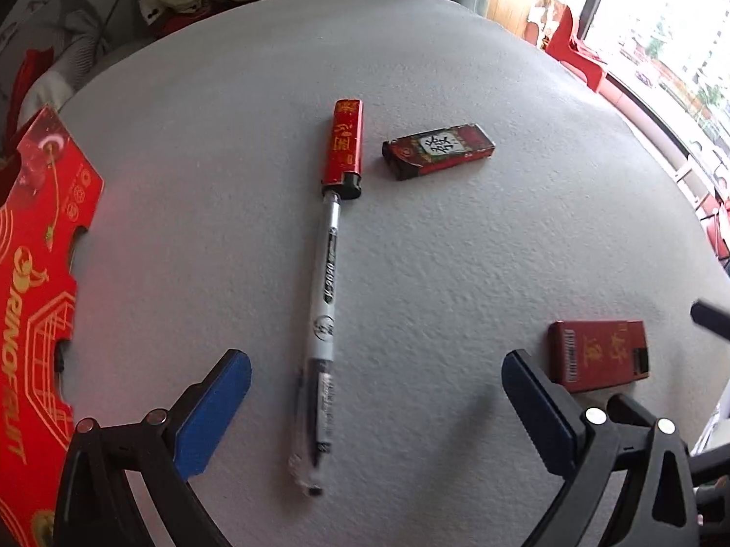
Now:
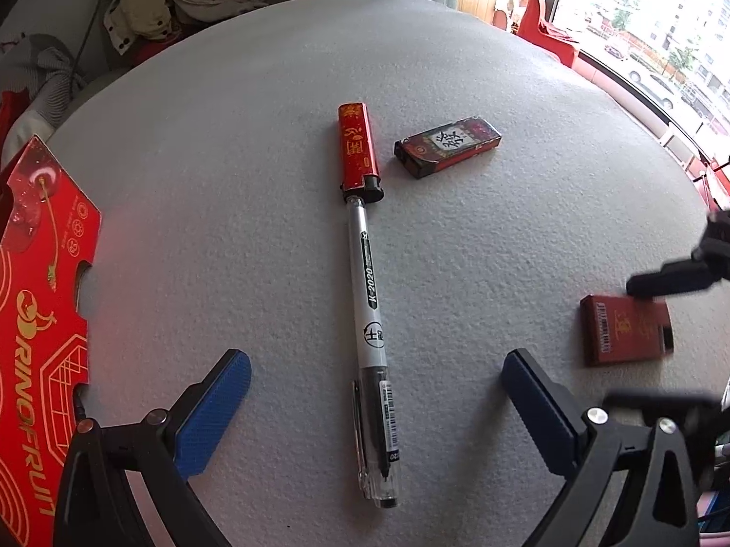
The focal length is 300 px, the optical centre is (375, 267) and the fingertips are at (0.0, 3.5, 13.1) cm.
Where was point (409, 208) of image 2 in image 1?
[385, 208]
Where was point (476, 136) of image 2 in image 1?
[468, 144]
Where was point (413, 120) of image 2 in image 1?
[408, 122]
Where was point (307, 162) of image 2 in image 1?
[295, 153]
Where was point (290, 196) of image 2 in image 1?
[274, 184]
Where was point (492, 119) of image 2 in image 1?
[489, 129]
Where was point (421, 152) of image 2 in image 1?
[406, 154]
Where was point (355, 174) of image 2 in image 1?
[336, 170]
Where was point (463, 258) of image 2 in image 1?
[429, 265]
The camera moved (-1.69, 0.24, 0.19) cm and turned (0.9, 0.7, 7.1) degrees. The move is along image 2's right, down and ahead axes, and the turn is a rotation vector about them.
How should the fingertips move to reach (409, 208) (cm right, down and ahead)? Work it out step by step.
Match in image 1: (385, 208)
Lens distortion: small
Without the rotation = (385, 208) rotated by (-0.9, -0.7, -7.1) degrees = (374, 212)
Disparity in x = 374 − 409 = -35 px
Pixels from centre = 374 − 375 = -1 px
Depth = (focal length × move right − pixels from centre × move ahead) / disparity = (300 × (-1.69) − (-1) × 0.19) / (-35) = (-507 − (-0.19)) / (-35) = -506.81 / (-35) = 14.5 cm
Right of the camera = (x − centre x) × depth / focal length = (409 − 375) × 14.5 / 300 = 1.6 cm
Down from the camera = (y − centre y) × depth / focal length = (208 − 267) × 14.5 / 300 = -2.9 cm
Offset = (right, down, depth) − fingertips = (1.6, -2.9, 14.5) − (0.0, 3.5, 13.1) = (1.6, -6.4, 1.4) cm
Is that point where the fingertips would close? no
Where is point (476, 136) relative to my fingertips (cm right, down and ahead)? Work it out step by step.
Match in image 1: (468, 144)
Lens distortion: too large to triangulate
Depth by eye ≈ 15.4 cm
Right of the camera ≈ 5.8 cm
Down from the camera ≈ -7.5 cm
Offset = (right, down, depth) − fingertips = (5.8, -7.5, 15.4) − (0.0, 3.5, 13.1) = (5.8, -11.0, 2.3) cm
Is that point where the fingertips would close? no
